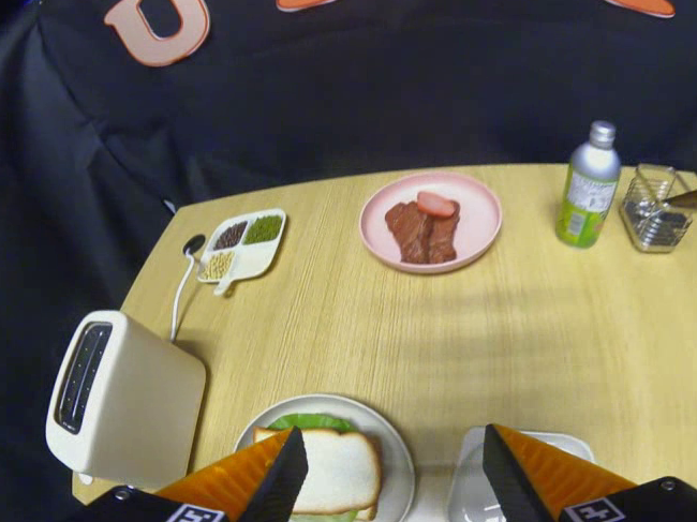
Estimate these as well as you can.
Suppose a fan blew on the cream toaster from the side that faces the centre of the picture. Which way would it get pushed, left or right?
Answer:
left
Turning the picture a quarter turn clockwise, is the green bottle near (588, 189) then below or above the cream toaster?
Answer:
below
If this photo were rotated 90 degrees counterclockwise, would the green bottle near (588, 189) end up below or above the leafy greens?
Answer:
above
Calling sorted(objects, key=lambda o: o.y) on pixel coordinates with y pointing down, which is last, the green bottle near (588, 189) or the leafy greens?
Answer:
the leafy greens
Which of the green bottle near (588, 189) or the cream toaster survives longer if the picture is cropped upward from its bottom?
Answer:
the green bottle
